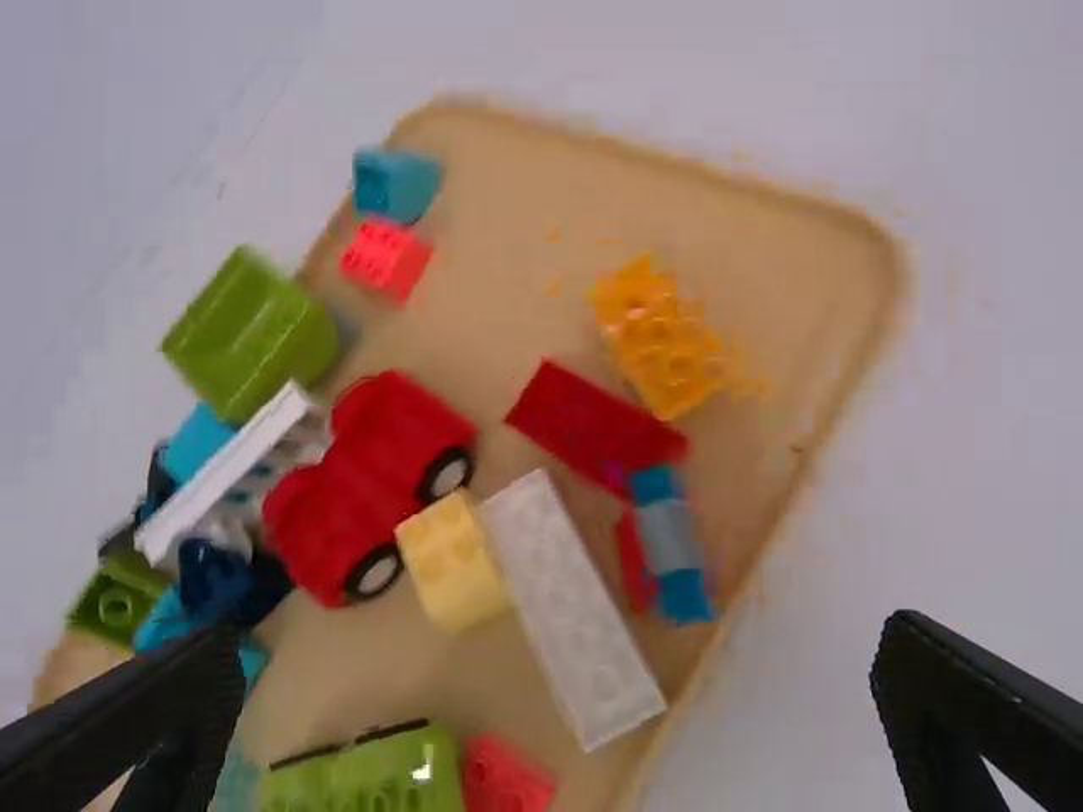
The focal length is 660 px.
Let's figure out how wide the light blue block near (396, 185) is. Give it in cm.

~4.3 centimetres

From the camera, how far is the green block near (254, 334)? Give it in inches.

~11.9 inches

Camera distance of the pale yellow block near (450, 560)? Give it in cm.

~25.0 centimetres

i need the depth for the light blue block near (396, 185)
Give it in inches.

~12.8 inches

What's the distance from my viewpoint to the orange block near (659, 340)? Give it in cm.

~24.8 centimetres

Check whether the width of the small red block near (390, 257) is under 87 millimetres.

yep

